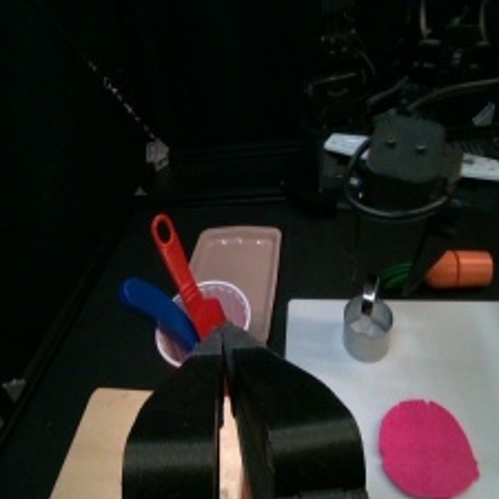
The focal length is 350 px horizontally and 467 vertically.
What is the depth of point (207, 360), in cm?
10.9
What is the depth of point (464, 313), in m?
0.429
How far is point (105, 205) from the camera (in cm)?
70.4
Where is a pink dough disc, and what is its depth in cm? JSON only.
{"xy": [424, 451], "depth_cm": 33.6}
